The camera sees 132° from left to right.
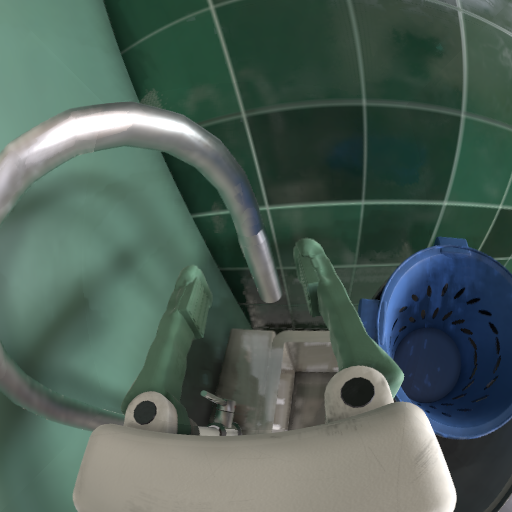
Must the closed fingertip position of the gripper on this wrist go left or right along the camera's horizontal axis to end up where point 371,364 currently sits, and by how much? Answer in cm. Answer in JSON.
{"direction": "right", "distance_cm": 3.8}

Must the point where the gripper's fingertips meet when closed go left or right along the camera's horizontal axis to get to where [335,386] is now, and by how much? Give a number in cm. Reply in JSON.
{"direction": "right", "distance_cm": 2.5}

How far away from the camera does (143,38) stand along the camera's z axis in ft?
0.512

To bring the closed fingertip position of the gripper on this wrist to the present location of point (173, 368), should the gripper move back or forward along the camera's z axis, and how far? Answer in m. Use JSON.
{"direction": "back", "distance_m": 0.056}

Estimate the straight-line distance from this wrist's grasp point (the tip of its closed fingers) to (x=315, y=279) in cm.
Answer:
4.9

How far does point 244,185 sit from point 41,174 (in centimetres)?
11.9

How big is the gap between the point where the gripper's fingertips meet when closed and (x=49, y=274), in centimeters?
18.0

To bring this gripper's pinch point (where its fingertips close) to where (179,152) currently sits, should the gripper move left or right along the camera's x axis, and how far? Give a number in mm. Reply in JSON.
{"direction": "left", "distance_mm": 37}

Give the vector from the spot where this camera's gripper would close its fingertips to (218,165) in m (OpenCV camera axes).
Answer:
(-0.019, -0.065, -0.013)

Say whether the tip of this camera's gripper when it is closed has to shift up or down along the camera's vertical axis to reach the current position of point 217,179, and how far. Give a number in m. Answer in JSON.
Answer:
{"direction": "up", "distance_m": 0.059}

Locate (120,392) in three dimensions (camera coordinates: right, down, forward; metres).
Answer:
(-0.162, 0.163, 0.194)

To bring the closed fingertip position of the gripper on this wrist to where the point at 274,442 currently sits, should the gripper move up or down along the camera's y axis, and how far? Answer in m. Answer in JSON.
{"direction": "down", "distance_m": 0.025}

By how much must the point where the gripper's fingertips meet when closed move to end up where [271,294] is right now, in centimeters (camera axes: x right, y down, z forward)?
(2.0, 2.9, 9.5)

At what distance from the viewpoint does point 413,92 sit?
0.165 m

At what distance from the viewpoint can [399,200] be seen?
28.3 cm

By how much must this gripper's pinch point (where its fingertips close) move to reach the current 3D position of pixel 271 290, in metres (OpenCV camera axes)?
(0.019, 0.024, 0.090)

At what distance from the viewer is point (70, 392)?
132 millimetres

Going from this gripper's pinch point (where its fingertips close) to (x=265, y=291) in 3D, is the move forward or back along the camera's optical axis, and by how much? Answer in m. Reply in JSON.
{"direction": "forward", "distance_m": 0.091}

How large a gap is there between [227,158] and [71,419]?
20.6cm
